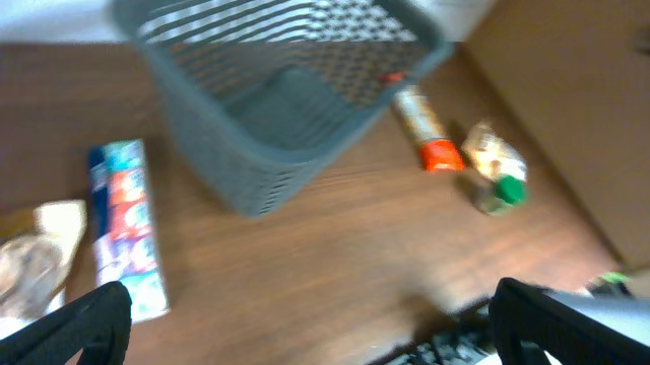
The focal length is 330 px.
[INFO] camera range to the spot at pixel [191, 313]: 47.8 centimetres
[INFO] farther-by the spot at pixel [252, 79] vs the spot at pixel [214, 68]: 11.1 centimetres
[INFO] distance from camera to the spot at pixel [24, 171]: 49.8 centimetres
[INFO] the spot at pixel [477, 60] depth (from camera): 107.9 centimetres
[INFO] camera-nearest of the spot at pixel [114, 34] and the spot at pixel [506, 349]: The spot at pixel [506, 349]
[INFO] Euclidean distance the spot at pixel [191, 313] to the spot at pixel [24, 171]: 33.7 centimetres
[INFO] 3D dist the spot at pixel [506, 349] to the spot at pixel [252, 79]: 68.0 centimetres
